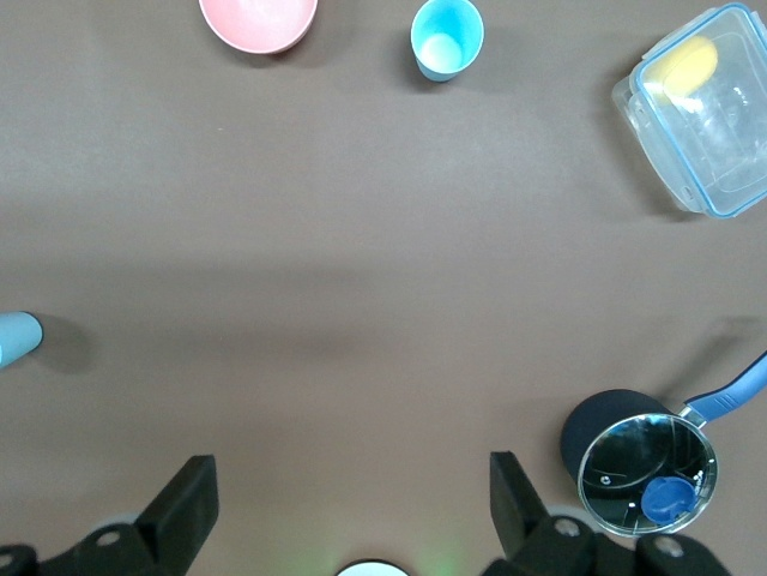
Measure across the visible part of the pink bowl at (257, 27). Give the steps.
Physical span ≈ 11.3 cm
Edge pixels: (210, 27), (308, 27)
Apparent span = 308 − 210 = 98 px
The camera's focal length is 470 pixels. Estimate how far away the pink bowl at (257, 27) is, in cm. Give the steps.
Distance from the camera = focal length × physical span ÷ apparent span = 470 × 11.3 ÷ 98 = 54.2 cm
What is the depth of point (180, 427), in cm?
67.0
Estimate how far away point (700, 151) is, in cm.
52.1
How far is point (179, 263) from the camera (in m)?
0.62
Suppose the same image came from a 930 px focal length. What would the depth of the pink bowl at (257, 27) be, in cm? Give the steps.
Distance from the camera = focal length × physical span ÷ apparent span = 930 × 11.3 ÷ 98 = 107.2 cm
